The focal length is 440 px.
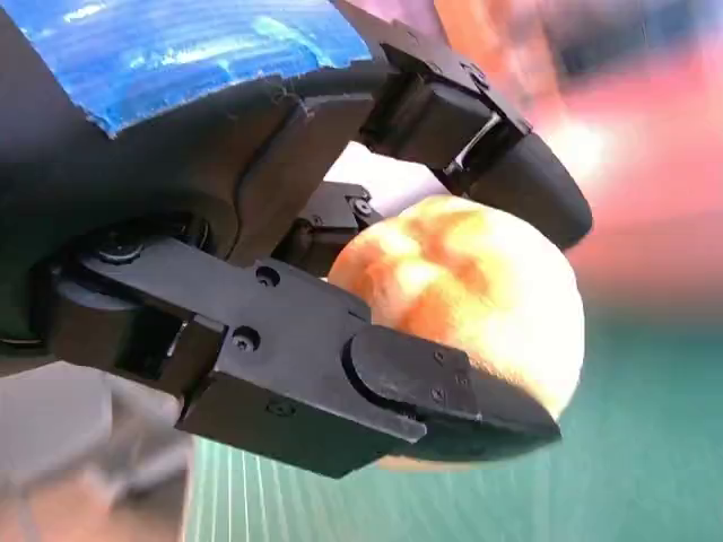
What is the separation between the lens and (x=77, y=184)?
0.05 meters

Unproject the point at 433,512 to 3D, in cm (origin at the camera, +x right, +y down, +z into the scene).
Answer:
(3.4, 11.0, 20.3)

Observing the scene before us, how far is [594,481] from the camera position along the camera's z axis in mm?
187

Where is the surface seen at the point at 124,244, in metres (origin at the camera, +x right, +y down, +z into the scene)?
(-0.032, -0.004, 0.061)

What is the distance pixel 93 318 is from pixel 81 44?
0.112 feet

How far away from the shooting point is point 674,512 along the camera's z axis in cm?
16.4

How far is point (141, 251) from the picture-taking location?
0.202ft

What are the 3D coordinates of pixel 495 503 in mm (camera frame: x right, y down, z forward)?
(60, 102, 196)

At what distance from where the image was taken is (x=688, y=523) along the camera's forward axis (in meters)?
0.16

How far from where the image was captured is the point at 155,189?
0.06m

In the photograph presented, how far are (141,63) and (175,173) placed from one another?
14 millimetres

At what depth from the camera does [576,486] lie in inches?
7.41

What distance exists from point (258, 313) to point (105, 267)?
21 millimetres

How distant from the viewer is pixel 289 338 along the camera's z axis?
0.07 meters

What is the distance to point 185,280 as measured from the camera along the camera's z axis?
0.06 m

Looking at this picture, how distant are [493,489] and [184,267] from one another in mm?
191

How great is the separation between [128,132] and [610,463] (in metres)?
0.22
